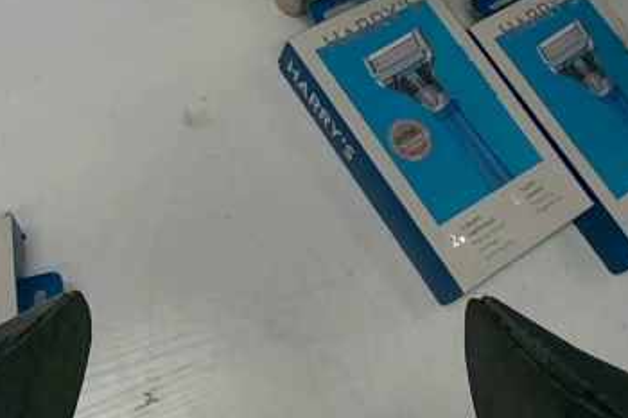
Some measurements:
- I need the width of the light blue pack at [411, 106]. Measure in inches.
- Something like 4.5 inches.
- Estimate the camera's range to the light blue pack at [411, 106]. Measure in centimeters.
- About 43.7 centimeters from the camera.
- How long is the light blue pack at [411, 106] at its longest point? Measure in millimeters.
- Around 186 millimeters, longest side.
